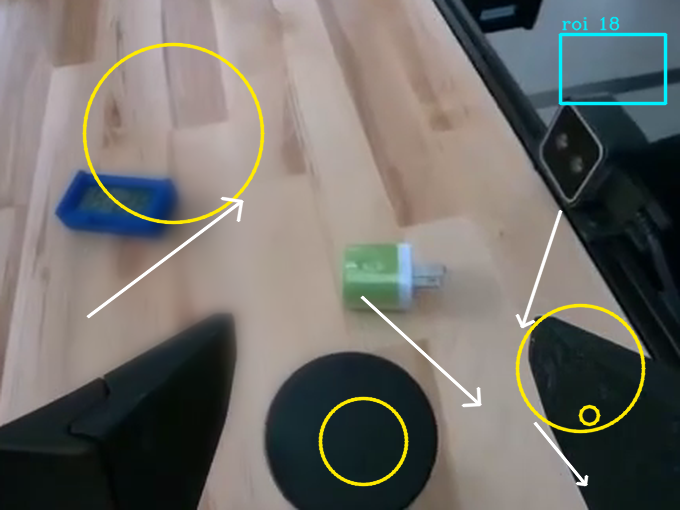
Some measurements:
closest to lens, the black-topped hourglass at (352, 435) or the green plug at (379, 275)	The black-topped hourglass.
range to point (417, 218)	30.0 centimetres.
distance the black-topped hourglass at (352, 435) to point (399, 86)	29.3 centimetres.
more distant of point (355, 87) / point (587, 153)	Point (355, 87).
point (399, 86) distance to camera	37.0 centimetres.
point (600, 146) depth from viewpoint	25.6 centimetres.
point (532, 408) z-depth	23.4 centimetres.
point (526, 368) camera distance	24.5 centimetres.
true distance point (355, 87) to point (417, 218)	12.7 centimetres.
